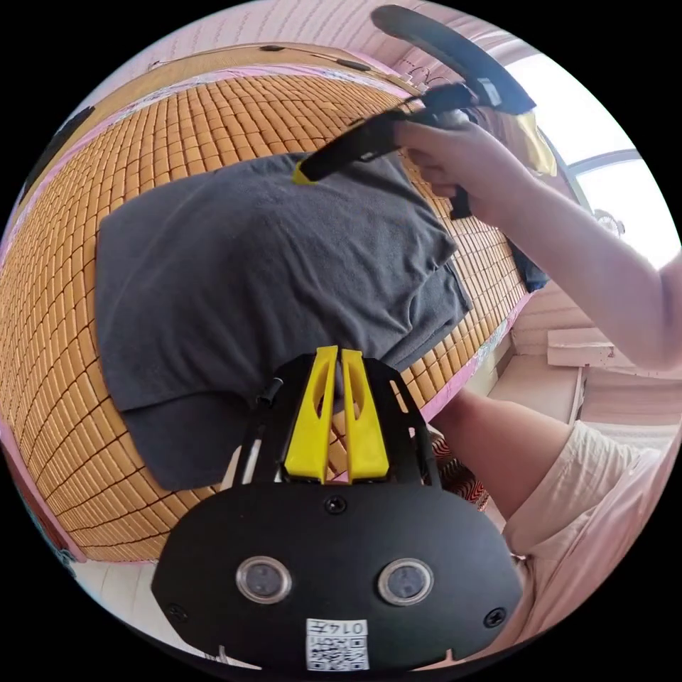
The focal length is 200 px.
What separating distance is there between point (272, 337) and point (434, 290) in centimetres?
22.9

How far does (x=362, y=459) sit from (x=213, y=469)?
0.625 ft

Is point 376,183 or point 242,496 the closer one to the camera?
point 242,496

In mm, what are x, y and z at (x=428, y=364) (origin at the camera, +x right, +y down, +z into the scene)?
(119, 23, 273)

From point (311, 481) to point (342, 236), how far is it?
9.10 inches

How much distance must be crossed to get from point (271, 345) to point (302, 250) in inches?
4.12

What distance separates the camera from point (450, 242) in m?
0.268

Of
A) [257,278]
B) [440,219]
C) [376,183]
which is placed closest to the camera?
[257,278]

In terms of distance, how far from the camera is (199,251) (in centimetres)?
15.6

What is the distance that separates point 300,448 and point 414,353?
21.3cm

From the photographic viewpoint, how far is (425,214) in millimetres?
259

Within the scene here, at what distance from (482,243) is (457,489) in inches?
22.63

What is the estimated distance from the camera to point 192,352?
156mm

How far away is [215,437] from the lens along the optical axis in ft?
0.530

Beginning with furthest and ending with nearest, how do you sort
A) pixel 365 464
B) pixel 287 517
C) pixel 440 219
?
1. pixel 440 219
2. pixel 365 464
3. pixel 287 517

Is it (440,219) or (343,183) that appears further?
(440,219)

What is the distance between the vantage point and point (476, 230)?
1.165 ft

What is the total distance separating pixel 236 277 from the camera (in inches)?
6.88

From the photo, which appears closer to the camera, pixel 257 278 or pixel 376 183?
pixel 257 278

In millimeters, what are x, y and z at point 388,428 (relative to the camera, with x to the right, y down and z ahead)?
(17, 32, 74)

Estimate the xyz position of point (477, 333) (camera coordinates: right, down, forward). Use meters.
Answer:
(0.243, -0.026, 0.322)

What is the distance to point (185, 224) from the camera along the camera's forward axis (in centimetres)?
14.2

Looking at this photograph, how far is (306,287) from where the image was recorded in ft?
0.642
